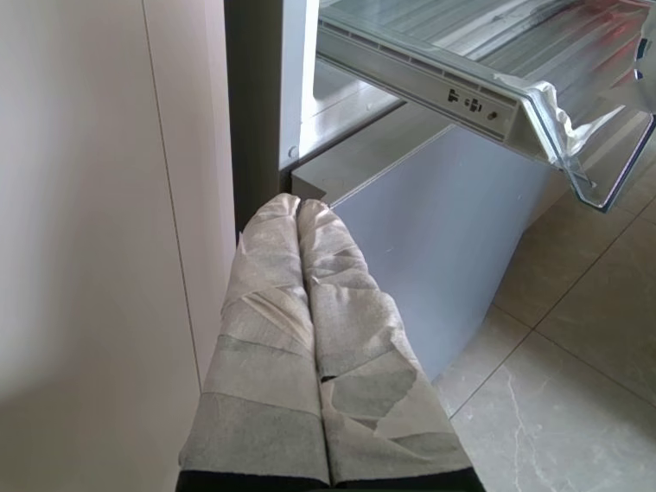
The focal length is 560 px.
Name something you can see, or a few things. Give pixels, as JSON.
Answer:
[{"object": "drawer", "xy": [557, 104]}]

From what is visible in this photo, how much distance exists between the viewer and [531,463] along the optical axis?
1192 mm

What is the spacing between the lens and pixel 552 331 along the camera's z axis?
55.79 inches

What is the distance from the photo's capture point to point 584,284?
1522 mm

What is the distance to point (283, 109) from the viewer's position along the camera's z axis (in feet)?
1.565

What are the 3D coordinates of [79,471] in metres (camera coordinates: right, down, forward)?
(-0.260, 0.236, 0.557)

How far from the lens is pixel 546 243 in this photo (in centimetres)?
161.1

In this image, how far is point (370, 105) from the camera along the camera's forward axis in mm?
581

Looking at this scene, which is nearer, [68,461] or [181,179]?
[181,179]

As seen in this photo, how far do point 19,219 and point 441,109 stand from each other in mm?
325

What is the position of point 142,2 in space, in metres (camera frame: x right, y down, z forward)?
(-0.116, -0.151, 0.338)

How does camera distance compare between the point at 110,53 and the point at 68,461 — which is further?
the point at 68,461

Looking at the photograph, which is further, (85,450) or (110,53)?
(85,450)

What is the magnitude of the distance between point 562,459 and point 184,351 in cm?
91.9

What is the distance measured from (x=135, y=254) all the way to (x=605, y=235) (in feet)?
4.898

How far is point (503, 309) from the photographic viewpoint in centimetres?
144.7

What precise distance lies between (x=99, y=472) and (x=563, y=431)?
3.231 ft

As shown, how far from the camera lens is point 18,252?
0.360 metres
